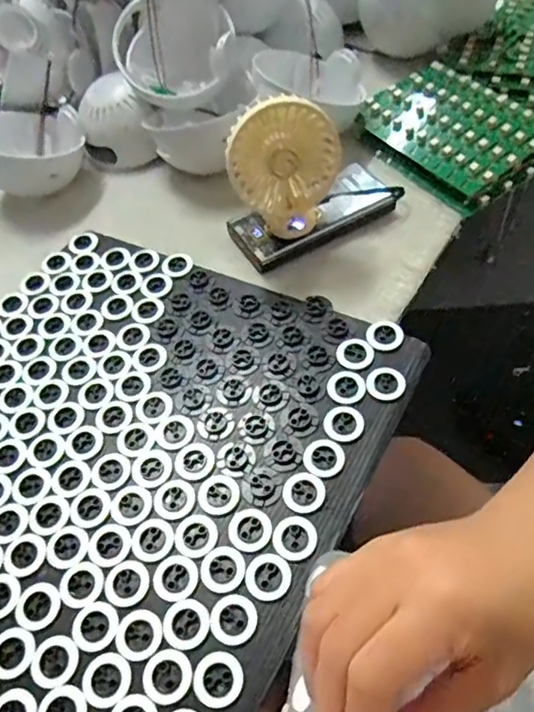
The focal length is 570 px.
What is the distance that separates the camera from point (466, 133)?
56.3 cm

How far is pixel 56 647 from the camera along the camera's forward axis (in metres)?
0.33

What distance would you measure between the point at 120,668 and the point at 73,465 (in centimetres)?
14.5

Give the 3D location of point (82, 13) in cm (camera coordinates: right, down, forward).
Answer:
(-19.9, -36.8, 64.2)

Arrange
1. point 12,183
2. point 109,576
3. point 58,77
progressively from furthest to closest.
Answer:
point 58,77, point 12,183, point 109,576

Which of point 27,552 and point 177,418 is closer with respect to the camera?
point 27,552

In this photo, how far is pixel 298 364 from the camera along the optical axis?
1.445ft

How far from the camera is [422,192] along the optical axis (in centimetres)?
55.2

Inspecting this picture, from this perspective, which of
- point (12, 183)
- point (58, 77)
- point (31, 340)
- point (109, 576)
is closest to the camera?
point (109, 576)

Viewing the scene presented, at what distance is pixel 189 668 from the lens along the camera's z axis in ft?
1.04

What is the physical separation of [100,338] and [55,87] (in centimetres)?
32.5

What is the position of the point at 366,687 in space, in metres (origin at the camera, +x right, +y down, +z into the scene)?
(0.034, 0.112, 0.183)

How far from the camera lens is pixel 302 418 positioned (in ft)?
1.35

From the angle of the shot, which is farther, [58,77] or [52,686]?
[58,77]

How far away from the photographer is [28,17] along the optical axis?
59.9cm

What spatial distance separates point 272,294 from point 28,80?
370 mm

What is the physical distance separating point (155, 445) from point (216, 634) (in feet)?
0.46

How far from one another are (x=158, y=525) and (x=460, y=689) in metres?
0.23

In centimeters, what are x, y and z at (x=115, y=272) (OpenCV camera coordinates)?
(-13.8, -7.6, 52.7)

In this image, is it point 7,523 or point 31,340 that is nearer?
point 7,523

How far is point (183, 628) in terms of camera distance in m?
0.33

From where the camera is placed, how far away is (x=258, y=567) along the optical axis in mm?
349

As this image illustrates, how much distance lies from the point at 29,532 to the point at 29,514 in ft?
0.04
